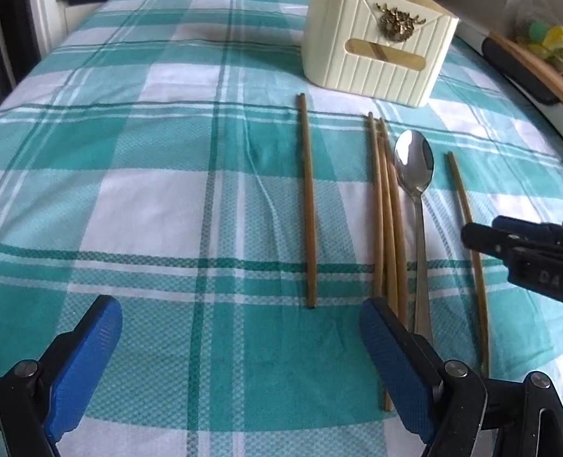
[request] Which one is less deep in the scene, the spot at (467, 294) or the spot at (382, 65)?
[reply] spot at (467, 294)
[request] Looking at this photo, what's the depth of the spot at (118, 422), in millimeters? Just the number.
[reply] 127
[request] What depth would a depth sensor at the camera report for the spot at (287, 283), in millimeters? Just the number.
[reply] 195
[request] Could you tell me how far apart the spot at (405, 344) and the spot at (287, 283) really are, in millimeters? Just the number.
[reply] 113
